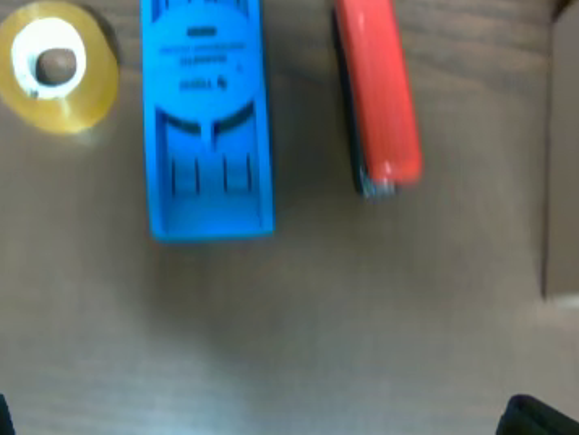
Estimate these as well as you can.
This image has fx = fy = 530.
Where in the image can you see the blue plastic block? (211, 91)
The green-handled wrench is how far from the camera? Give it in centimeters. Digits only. No green-handled wrench visible
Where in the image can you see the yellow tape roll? (54, 65)
